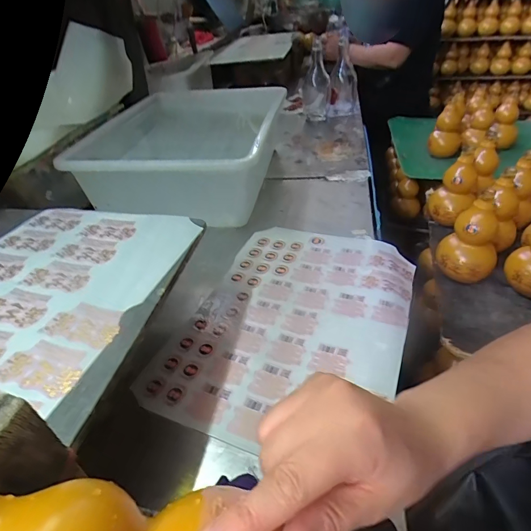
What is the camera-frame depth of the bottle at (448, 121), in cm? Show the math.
Edge pixels: (457, 93), (451, 157)
Actual size across the view ≈ 19.9 cm
Size in pixels = √((457 - 451)² + (157 - 93)²) = 64 px
Focal length ≈ 370 px
Depth = focal length × actual size / size in pixels = 370 × 19.9 / 64 = 115.0 cm
